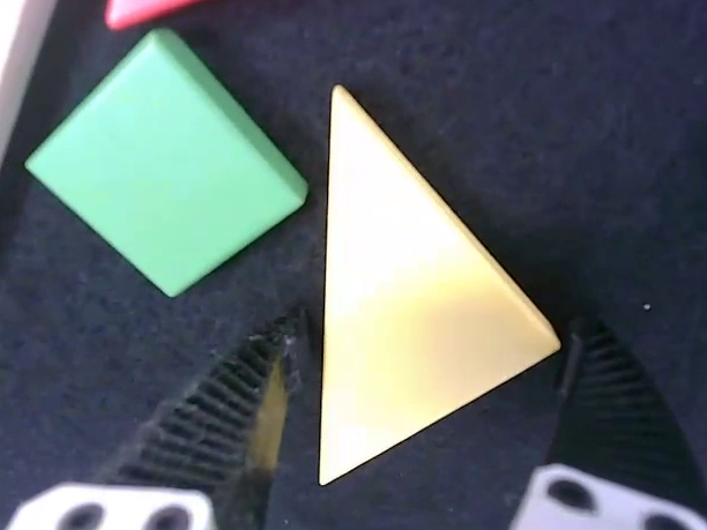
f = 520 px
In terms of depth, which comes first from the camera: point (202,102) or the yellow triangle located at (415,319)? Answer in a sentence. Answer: Point (202,102) is in front.
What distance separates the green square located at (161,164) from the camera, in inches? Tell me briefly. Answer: 3.6in, roughly.
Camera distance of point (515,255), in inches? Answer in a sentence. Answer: I'd estimate 4.2in.
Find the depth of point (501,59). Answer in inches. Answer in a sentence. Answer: The camera is 3.4in from point (501,59).
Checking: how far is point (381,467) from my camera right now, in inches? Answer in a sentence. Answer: Its depth is about 5.5in.
